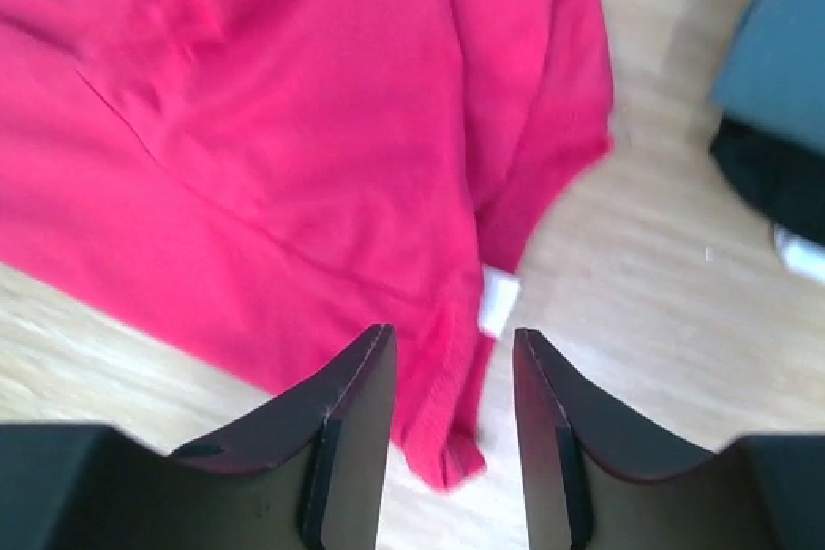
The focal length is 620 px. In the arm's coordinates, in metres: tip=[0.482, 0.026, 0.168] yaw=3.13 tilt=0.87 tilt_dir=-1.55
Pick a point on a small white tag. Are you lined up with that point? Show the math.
Small white tag: at (500, 294)
Spot straight below the gripper: (468, 307)
Offset right in the picture ≈ 0.013 m
Offset up in the picture ≈ 0.005 m
Picture right, in the arm's axes = (cos(yaw), sin(yaw)) = (cos(3.13), sin(3.13)) = (-1.000, 0.012)
Picture up, in the arm's axes = (-sin(yaw), cos(yaw)) = (-0.012, -1.000)
Move = offset right * picture right + offset up * picture up = 0.013 * (-1.000, 0.012) + 0.005 * (-0.012, -1.000) = (-0.013, -0.005) m
Target = tip + move = (0.482, 0.026) + (-0.013, -0.005) = (0.469, 0.021) m
Length of the move = sqrt((-0.013)^2 + (-0.005)^2) = 0.014 m
Lined up (within 0.02 m)? 0.014 < 0.02, so yes
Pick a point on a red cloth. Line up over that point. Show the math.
Red cloth: at (261, 133)
Spot straight below the gripper: (468, 307)
Offset right in the picture ≈ -0.097 m
Offset up in the picture ≈ 0.078 m
Picture right, in the arm's axes = (cos(yaw), sin(yaw)) = (cos(3.13), sin(3.13)) = (-1.000, 0.012)
Picture up, in the arm's axes = (-sin(yaw), cos(yaw)) = (-0.012, -1.000)
Move = offset right * picture right + offset up * picture up = -0.097 * (-1.000, 0.012) + 0.078 * (-0.012, -1.000) = (0.096, -0.079) m
Target = tip + move = (0.482, 0.026) + (0.096, -0.079) = (0.578, -0.053) m
Length of the move = sqrt(0.096^2 + (-0.079)^2) = 0.124 m
Lined up before moving (within 0.02 m)? 0.124 >= 0.02, so no
